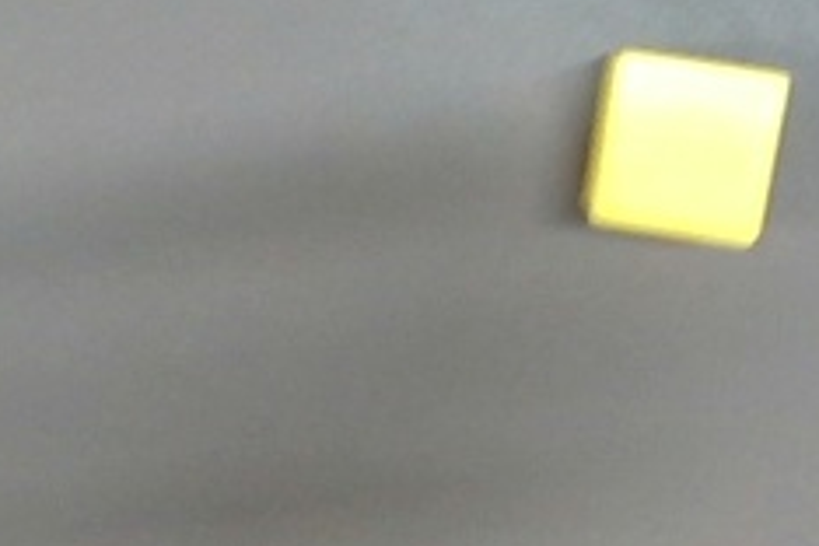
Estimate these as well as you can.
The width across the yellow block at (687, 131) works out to 52 mm.
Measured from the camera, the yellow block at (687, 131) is 380 mm away.
